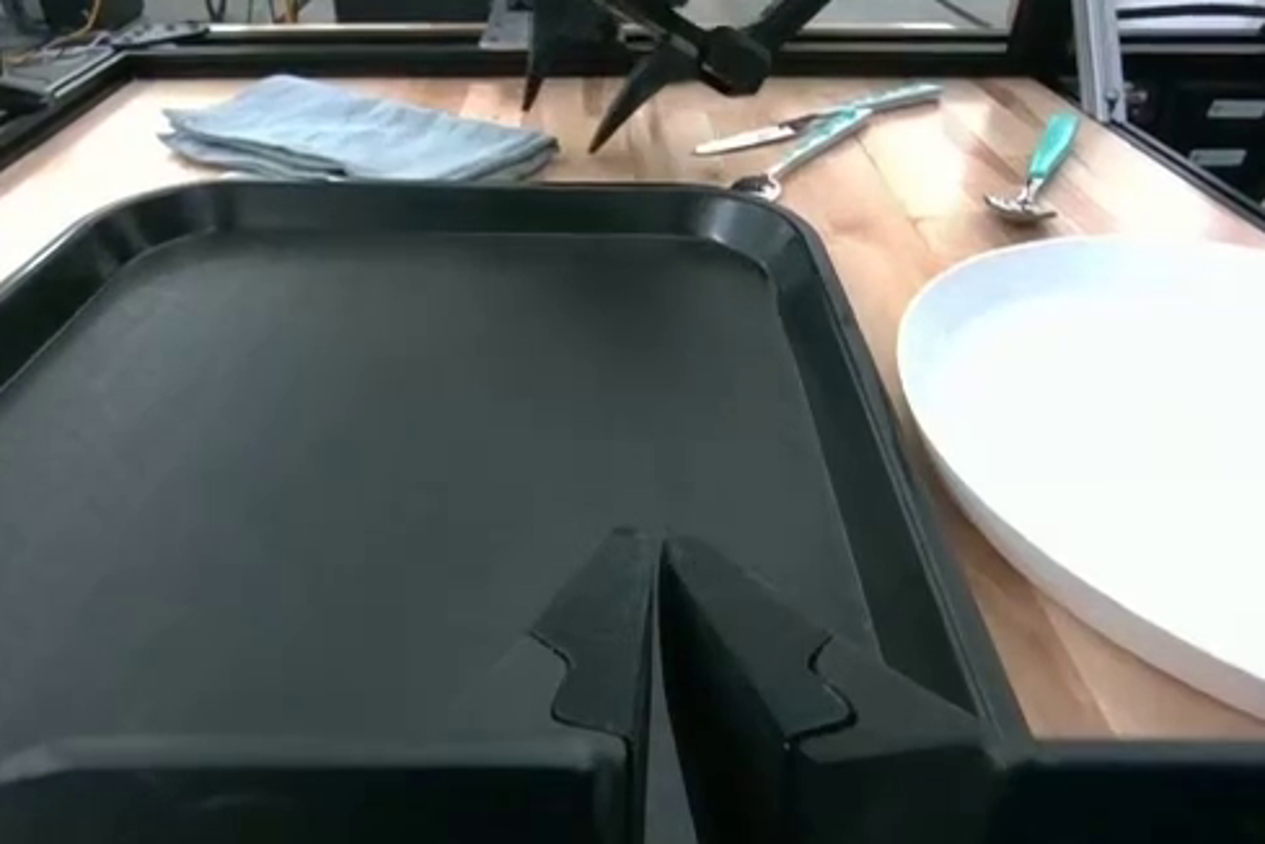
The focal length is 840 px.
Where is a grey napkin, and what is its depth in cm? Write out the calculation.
Pixel: (298, 128)
Edge pixels: (172, 125), (531, 130)
Apparent span = √((531 - 172)² + (130 - 125)²) = 359 px
True span ≈ 22.9 cm
Depth = focal length · true span / apparent span = 840 · 22.9 / 359 = 53.6 cm
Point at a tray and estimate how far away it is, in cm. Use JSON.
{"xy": [228, 488], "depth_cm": 26.0}
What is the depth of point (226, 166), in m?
0.495
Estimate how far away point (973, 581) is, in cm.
24.8
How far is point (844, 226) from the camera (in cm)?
43.9
